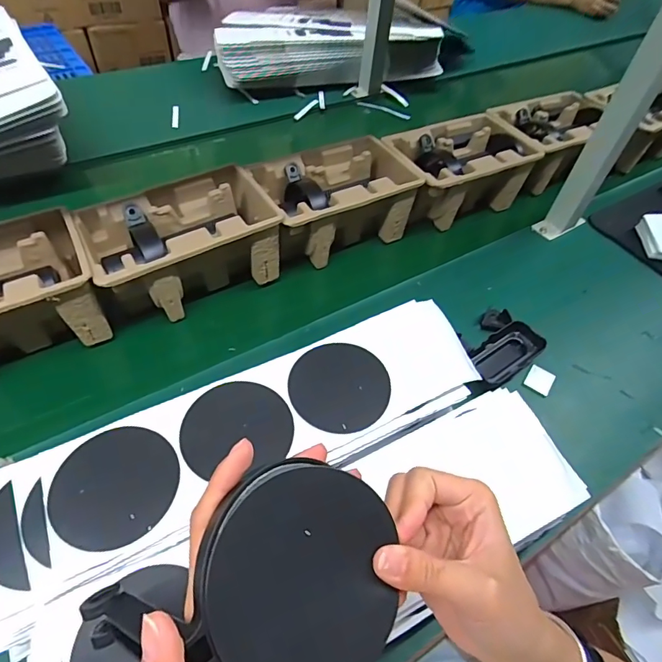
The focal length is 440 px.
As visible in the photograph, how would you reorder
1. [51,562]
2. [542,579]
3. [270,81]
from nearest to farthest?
[51,562]
[542,579]
[270,81]

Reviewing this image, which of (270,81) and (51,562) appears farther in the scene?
(270,81)

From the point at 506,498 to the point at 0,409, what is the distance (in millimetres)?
566

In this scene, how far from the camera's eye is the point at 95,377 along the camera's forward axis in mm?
541

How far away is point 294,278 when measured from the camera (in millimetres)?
654

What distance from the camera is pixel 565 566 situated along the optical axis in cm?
70.8

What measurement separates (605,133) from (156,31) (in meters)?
1.54

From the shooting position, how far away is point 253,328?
2.083 feet

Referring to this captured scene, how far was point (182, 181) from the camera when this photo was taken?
0.58 metres

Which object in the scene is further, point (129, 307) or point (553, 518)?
point (129, 307)

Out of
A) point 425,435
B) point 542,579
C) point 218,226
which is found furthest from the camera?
point 542,579

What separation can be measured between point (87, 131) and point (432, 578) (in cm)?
107.9

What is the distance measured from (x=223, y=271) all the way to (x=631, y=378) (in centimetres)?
61.3

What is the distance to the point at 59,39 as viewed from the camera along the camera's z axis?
1.27m

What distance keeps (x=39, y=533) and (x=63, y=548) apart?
2.4 cm

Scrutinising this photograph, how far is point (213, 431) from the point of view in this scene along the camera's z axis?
1.231 feet

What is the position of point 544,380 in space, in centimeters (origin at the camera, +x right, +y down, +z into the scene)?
(26.8, 6.3, 55.2)

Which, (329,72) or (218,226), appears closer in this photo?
(218,226)

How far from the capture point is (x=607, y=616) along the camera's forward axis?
698 millimetres

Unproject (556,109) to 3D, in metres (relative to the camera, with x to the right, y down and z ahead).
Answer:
(0.414, -0.408, 0.809)

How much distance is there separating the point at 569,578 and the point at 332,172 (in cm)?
75.6

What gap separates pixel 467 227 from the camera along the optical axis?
77.7 centimetres

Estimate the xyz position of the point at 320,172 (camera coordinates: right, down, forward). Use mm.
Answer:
(-15, -229, 635)
